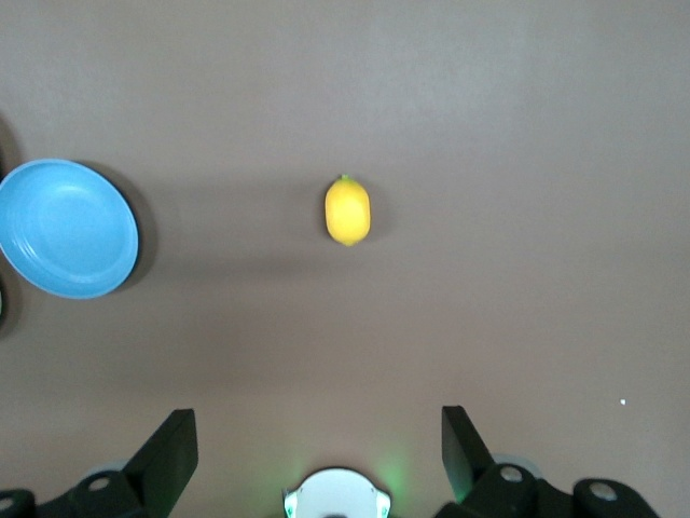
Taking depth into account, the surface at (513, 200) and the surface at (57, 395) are 78.7 centimetres apart.
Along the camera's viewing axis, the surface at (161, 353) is 66.3 centimetres out.
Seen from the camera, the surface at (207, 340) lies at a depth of 65.5 centimetres.
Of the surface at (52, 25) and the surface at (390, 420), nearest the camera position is the surface at (52, 25).
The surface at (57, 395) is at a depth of 68.8 centimetres.
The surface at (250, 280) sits 62.4 centimetres from the camera.
